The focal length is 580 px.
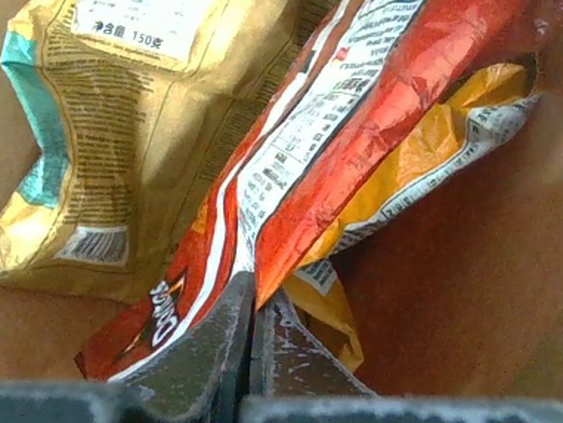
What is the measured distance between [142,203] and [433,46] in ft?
0.75

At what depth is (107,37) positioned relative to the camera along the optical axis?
0.26 metres

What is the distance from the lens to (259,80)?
0.30 meters

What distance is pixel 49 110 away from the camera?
0.808 ft

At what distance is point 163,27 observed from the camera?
10.41 inches

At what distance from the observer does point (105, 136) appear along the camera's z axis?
0.27m

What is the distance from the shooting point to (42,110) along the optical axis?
244 millimetres

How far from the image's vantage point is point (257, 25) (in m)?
0.28

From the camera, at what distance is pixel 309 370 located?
0.08m

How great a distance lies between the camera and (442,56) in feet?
0.39

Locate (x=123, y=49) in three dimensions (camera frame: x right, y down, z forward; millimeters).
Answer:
(-72, -74, 264)

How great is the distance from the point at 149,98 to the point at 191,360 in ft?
0.78

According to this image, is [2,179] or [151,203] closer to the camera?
[2,179]

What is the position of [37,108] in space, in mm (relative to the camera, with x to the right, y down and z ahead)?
(-102, -43, 242)

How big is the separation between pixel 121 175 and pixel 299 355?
220mm

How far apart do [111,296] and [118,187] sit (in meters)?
0.07

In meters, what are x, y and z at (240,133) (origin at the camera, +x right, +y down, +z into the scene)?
(-0.024, -0.045, 0.337)

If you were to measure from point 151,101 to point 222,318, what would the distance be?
22.2 centimetres

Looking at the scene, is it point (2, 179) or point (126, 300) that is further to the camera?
point (126, 300)
